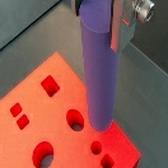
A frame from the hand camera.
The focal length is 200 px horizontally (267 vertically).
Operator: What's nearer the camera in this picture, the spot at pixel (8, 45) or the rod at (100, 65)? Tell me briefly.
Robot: It's the rod at (100, 65).
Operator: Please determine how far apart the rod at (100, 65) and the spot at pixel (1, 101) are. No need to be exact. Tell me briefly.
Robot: Straight line: 0.28 metres.
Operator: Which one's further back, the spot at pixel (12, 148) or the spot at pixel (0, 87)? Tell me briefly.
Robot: The spot at pixel (0, 87).
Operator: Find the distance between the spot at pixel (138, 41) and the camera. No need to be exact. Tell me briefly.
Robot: Looks like 0.46 metres.
